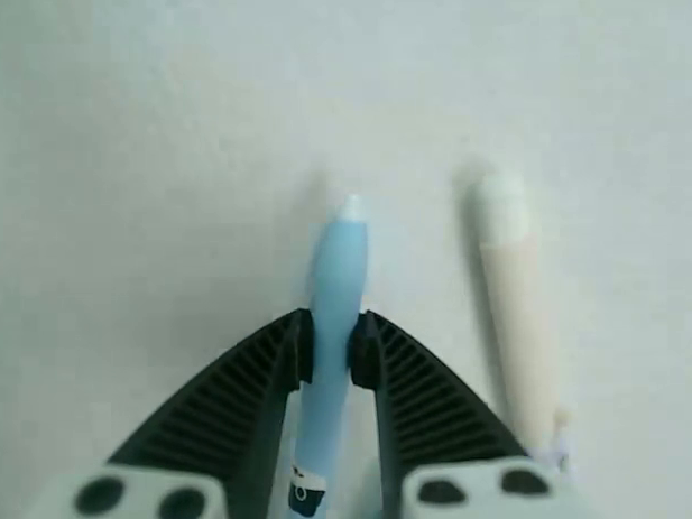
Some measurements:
> How far from the camera would you say the light blue pen at (340, 252) is?
5.1 inches.
> Estimate how far from the lens the cream pen at (517, 316) is.
5.4 inches.
> Depth of point (469, 118) from the viewer?
4.7 inches.
> Point (369, 263) or point (455, 392): which one is nearer the camera?
Point (455, 392).
> Which sits further from the lens, point (449, 46) or point (93, 335)?
Point (93, 335).
